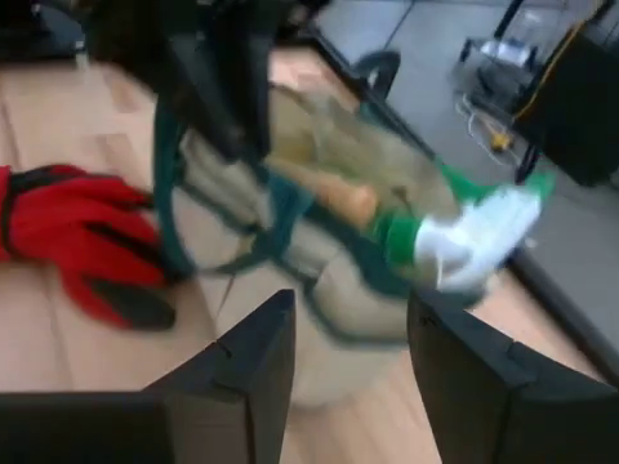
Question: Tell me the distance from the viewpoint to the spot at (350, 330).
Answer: 21 cm

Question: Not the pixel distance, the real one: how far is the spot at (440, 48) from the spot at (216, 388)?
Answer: 318 cm

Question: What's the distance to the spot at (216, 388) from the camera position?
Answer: 6 cm

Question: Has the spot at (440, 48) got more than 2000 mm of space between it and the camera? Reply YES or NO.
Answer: YES

